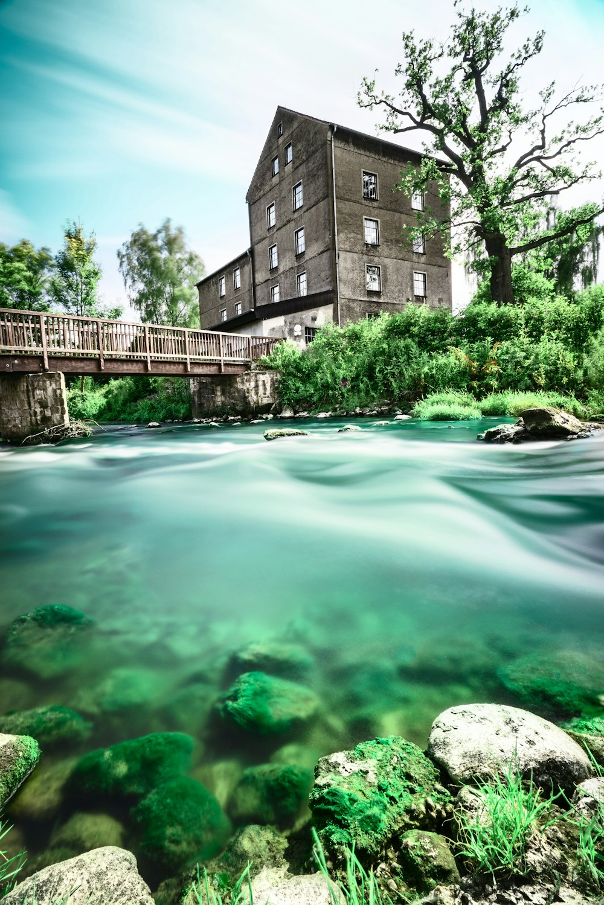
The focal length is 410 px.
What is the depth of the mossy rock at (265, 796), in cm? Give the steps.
Opposite edges: (230, 796), (308, 796)
True size ≈ 27.2 cm
Apparent size = 308 - 230 = 78 px
Depth = focal length · true size / apparent size = 410 · 27.2 / 78 = 143.0 cm
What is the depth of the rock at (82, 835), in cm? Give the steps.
Opposite edges: (50, 835), (123, 835)
True size ≈ 23.5 cm
Apparent size = 123 - 50 = 73 px
Depth = focal length · true size / apparent size = 410 · 23.5 / 73 = 132.0 cm
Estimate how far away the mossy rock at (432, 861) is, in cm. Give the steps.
Opposite edges: (426, 831), (426, 893)
True size ≈ 16.5 cm
Apparent size = 893 - 831 = 62 px
Depth = focal length · true size / apparent size = 410 · 16.5 / 62 = 109.1 cm
